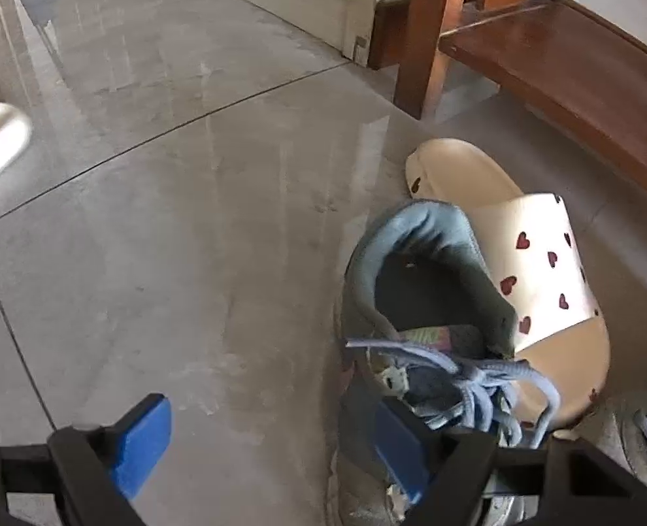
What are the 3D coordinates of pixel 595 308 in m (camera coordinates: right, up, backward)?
(0.175, -0.026, -0.276)

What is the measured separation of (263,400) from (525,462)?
0.217 meters

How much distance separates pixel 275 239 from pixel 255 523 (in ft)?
0.643

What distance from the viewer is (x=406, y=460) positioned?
96 millimetres

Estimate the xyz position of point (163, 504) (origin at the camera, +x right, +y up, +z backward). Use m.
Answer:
(-0.085, -0.131, -0.231)

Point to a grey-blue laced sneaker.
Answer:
(420, 343)

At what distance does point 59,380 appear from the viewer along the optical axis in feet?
0.874

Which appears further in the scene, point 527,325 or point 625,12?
point 625,12

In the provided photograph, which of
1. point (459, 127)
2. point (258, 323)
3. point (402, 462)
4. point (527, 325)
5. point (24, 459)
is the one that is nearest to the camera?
point (24, 459)

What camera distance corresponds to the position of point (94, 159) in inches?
15.38

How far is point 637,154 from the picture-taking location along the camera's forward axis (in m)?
0.309

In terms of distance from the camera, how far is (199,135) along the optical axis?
16.47 inches

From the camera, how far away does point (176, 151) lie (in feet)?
1.322

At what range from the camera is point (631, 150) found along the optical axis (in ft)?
1.018

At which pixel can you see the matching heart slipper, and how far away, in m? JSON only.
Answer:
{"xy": [544, 265], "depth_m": 0.262}

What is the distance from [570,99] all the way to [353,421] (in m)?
0.302

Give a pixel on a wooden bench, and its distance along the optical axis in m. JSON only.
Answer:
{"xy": [609, 76], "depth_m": 0.388}

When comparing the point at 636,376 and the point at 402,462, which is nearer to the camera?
the point at 402,462

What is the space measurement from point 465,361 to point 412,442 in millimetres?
90

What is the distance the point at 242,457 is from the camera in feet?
0.832
